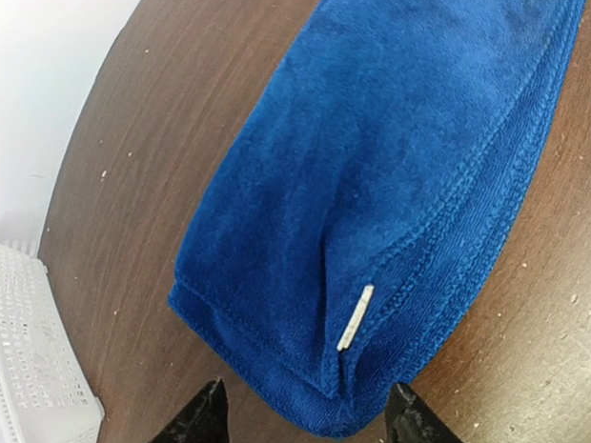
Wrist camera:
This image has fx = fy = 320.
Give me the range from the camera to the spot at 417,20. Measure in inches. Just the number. 5.1
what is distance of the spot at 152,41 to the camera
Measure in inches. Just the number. 11.3
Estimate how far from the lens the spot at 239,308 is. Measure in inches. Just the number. 6.3
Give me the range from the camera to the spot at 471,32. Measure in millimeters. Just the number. 115
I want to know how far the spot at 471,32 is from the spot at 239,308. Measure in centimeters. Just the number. 17.8
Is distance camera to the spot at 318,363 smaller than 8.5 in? Yes.
